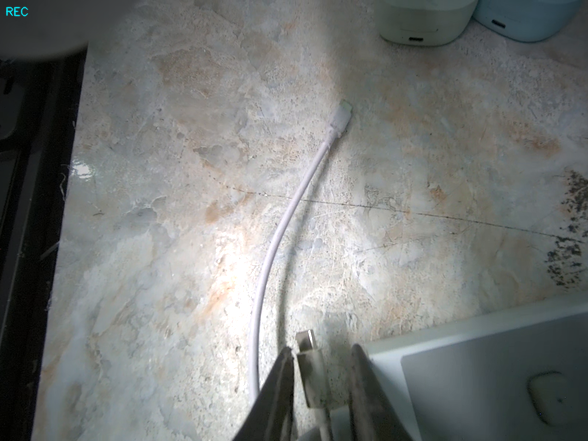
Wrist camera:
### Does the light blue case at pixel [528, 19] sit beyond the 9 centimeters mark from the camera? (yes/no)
Yes

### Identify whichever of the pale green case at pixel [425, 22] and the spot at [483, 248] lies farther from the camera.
pale green case at pixel [425, 22]

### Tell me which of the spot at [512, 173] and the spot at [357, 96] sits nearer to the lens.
spot at [512, 173]

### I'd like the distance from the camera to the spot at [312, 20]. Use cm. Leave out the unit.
17.7

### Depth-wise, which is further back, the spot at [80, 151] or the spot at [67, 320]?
spot at [80, 151]

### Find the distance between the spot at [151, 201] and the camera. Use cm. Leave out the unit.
15.7

